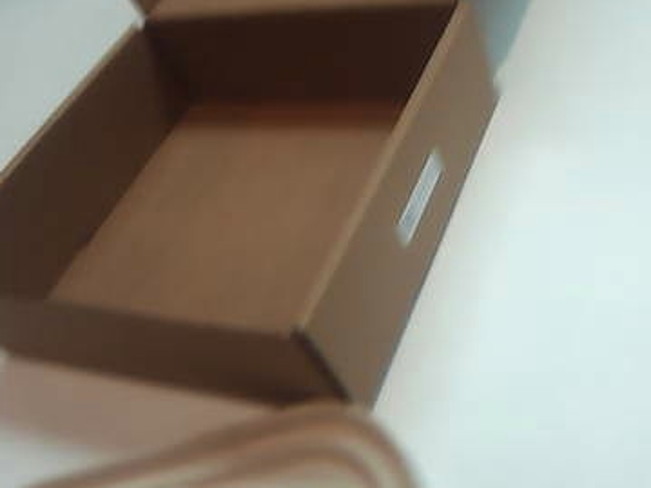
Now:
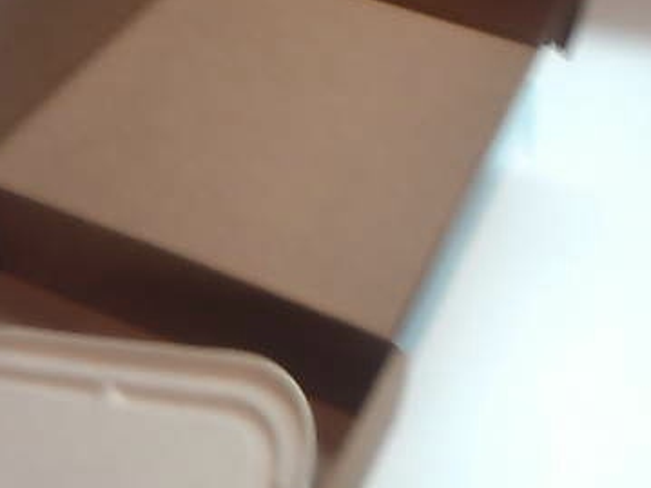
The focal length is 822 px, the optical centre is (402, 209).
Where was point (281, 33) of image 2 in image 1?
out of view
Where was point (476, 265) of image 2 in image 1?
out of view
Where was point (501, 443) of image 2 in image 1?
[582, 86]
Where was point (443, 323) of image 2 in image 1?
[523, 32]
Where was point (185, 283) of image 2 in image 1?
[305, 37]
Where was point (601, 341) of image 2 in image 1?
out of view
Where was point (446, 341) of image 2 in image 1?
[528, 42]
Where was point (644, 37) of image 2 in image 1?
out of view
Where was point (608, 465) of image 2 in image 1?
out of view
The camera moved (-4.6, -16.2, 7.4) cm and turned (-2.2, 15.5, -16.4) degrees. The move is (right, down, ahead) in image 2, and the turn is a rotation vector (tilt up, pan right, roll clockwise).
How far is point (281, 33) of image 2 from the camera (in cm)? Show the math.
Match in image 1: out of view, so can't triangulate
Estimated depth ≈ 40.2 cm
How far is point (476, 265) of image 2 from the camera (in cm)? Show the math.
Match in image 1: out of view, so can't triangulate
Estimated depth ≈ 40.5 cm
